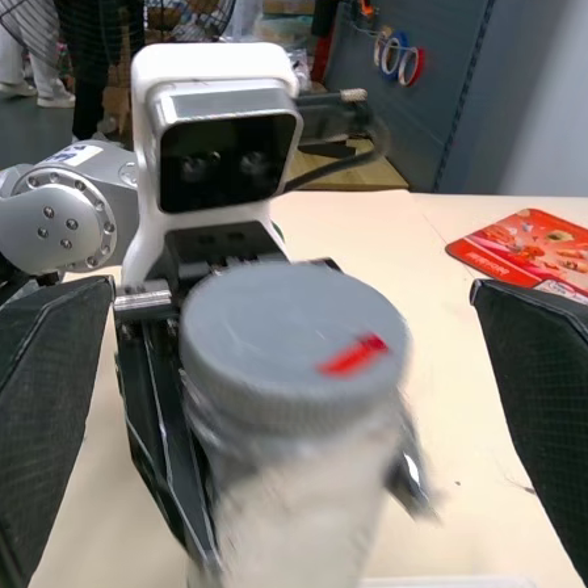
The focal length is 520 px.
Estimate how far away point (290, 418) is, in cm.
8.3
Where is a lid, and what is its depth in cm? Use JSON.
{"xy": [293, 348], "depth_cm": 8.9}
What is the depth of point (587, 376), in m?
0.07
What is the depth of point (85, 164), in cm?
24.9
